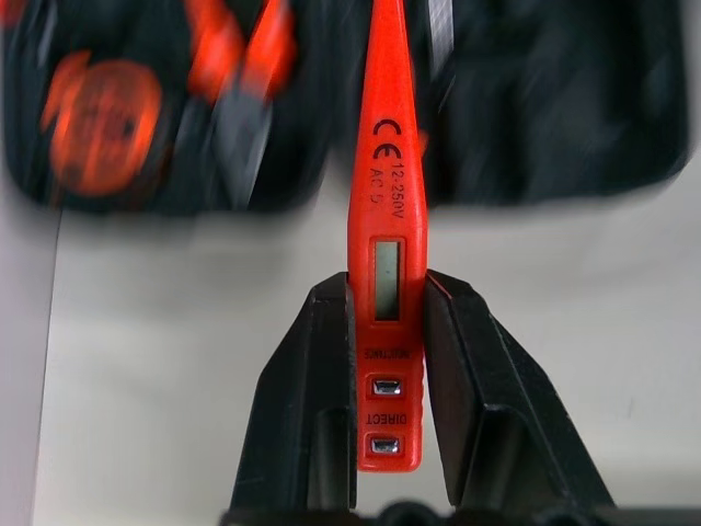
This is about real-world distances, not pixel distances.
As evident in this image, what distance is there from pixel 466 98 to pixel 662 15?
87mm

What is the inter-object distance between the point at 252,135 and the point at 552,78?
0.124 m

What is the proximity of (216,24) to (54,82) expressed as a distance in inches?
2.90

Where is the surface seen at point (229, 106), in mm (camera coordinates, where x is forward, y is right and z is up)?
(175, -49, 64)

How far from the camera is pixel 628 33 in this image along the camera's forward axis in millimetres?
177

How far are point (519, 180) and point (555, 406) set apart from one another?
127 millimetres

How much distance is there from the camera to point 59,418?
7.64 inches

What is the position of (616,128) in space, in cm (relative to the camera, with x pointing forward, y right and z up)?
(17.2, 10.7, 5.5)

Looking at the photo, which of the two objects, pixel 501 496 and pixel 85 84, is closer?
pixel 501 496

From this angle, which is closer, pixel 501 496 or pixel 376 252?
pixel 501 496

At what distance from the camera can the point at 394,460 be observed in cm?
10.0

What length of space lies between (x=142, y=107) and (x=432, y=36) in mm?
124

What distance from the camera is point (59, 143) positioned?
0.181 metres

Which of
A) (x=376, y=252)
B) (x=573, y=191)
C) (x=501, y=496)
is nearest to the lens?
(x=501, y=496)

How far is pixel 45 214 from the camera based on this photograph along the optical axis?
0.197 meters

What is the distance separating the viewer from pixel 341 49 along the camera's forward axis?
172 mm

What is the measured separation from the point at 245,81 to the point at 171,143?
4.0cm

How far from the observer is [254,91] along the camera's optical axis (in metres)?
0.175

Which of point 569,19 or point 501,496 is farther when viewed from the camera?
point 569,19

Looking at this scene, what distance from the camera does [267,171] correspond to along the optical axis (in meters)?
0.177

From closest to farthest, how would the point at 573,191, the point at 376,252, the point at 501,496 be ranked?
the point at 501,496
the point at 376,252
the point at 573,191

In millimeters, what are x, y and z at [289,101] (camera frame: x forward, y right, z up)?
(174, -25, 66)

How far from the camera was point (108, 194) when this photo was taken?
0.622 feet
